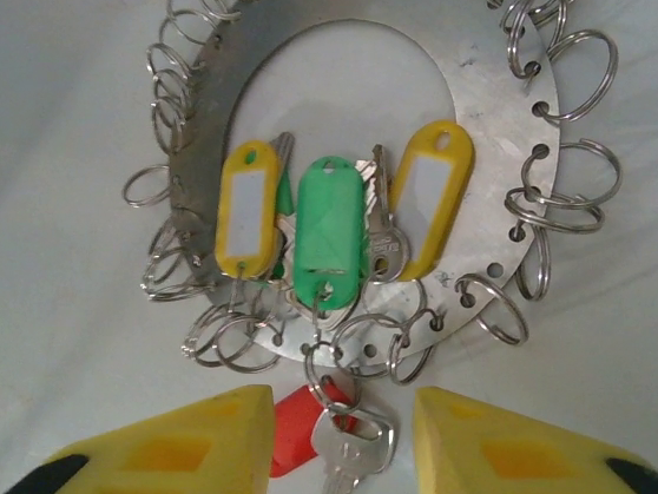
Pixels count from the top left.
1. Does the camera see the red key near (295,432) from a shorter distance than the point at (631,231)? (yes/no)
no
